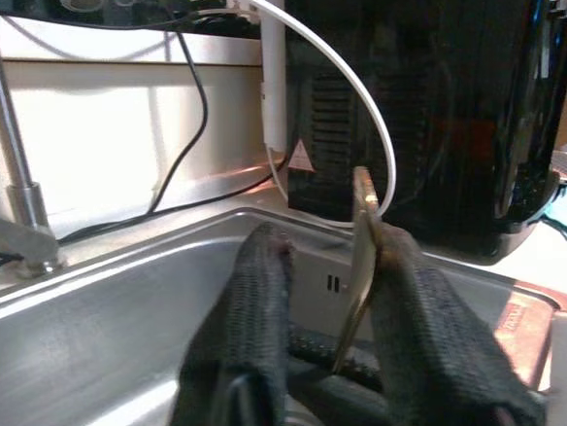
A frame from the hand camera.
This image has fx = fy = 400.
Q1. Please report the distance between the lens and point (302, 156). Answer in a sentence.
A1. The camera sees point (302, 156) at a depth of 53.3cm.

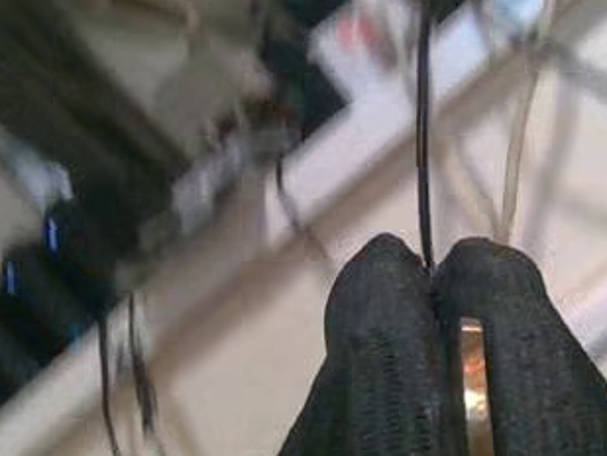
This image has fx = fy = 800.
Q2. Please report the distance between the lens and point (606, 160). Answer in a sentence.
A2. The camera sees point (606, 160) at a depth of 52.9cm.

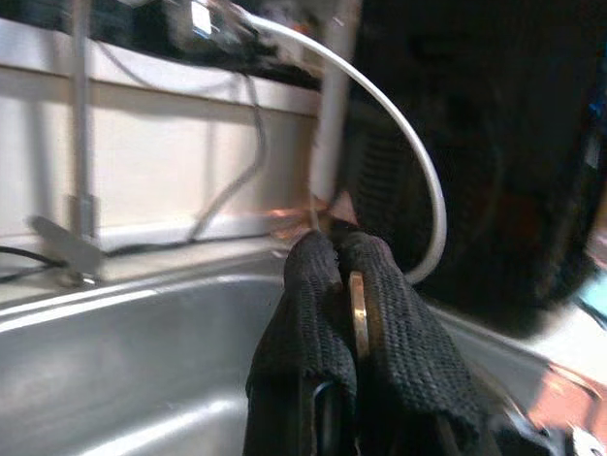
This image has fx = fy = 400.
Q3. Please report the distance between the lens and point (33, 321). Answer in a sentence.
A3. The camera sees point (33, 321) at a depth of 33.7cm.

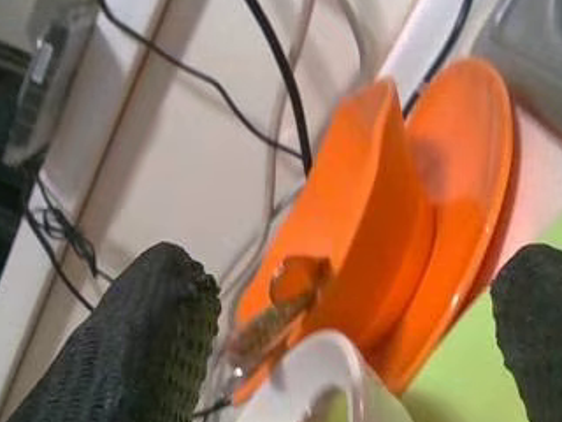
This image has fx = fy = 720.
Q4. Please report the distance between the lens and point (396, 146). Answer in a sentence.
A4. The camera sees point (396, 146) at a depth of 33.7cm.

